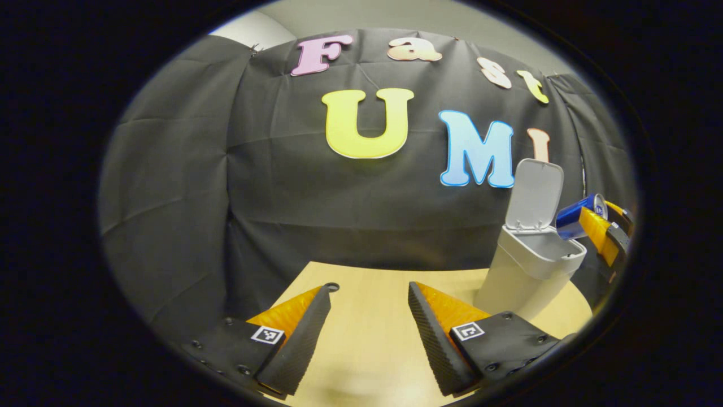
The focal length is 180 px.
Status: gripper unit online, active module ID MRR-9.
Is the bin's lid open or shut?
Open

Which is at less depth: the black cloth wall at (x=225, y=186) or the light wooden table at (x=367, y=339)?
The light wooden table.

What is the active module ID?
The active module ID is MRR-9.

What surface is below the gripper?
A light wooden table

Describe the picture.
A fisheye view shows a gripper's two fingers over a table with a small bin, another gripper holding a blue can at the right, and colourful letters on a black cloth behind.

